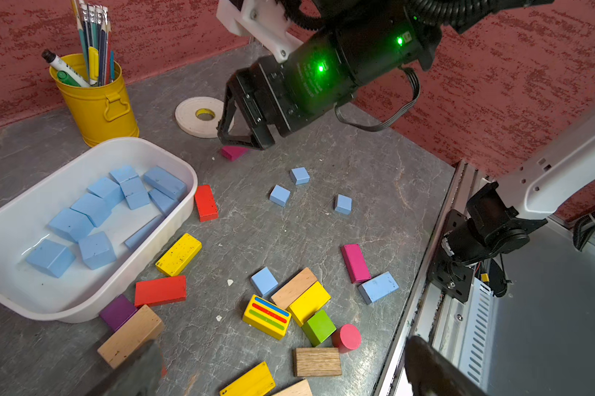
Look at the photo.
To check whether a tray fits between them, you run a ruler from the red block at pixel 165,290 toward the magenta block at pixel 357,269. Which way in the picture does it point, right or left?
A) left B) right
B)
Which sits closer to the frame's right border: the magenta block at pixel 357,269 or the wooden block at pixel 143,328?
A) the magenta block B) the wooden block
A)
